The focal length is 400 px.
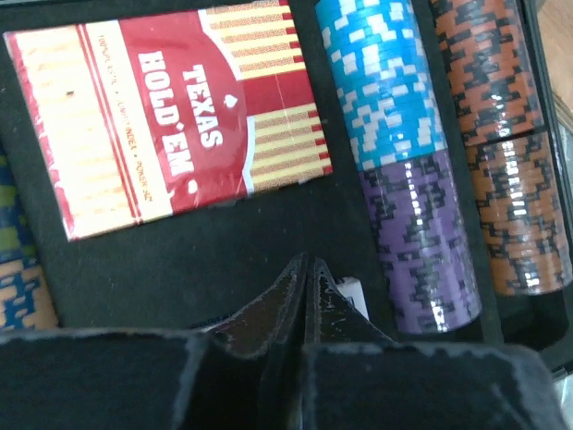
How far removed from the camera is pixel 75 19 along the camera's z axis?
5.51 inches

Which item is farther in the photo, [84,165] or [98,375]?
[84,165]

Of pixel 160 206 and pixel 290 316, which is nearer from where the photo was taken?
pixel 290 316

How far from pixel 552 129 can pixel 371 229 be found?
10.5 centimetres

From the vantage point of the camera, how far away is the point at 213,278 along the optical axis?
0.148 meters

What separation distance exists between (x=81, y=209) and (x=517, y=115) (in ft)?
0.542

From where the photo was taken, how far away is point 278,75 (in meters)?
0.143

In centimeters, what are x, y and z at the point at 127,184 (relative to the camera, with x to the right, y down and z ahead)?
(-5.1, -1.0, 13.4)

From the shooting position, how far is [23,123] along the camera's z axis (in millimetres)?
137

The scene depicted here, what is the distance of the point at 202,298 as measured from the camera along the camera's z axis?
5.79 inches

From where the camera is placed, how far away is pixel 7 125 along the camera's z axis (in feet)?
0.445

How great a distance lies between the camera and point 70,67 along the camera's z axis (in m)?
0.131

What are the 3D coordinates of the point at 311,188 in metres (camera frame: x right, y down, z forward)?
(0.010, -0.010, 0.155)

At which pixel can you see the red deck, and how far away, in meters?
(166, 115), 0.136 meters

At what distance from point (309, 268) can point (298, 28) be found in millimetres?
93

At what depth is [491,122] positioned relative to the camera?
0.521 ft

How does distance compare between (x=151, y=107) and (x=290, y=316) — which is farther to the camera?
(x=151, y=107)

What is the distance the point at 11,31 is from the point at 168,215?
7.6 cm
